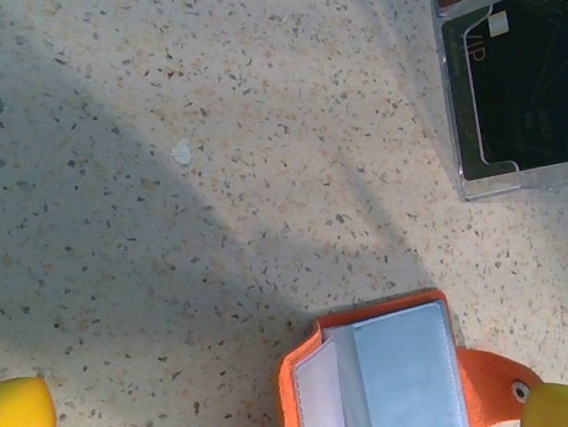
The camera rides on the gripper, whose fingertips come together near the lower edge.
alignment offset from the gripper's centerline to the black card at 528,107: Right by 0.112 metres; up by 0.025 metres.
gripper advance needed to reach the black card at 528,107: 0.159 metres.
